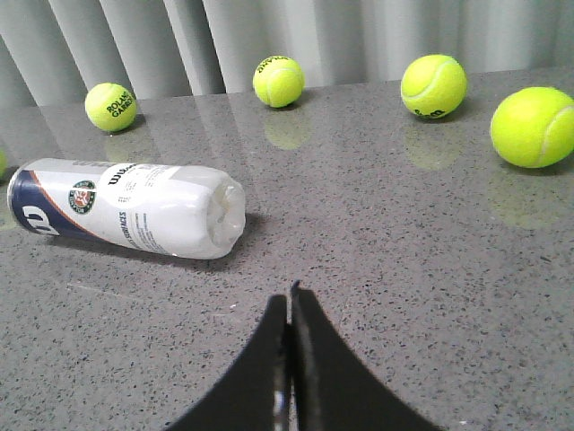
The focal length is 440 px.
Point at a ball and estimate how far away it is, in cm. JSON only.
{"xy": [533, 120], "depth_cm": 35.0}
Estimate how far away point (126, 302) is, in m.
0.34
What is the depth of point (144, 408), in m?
0.26
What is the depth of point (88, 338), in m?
0.31
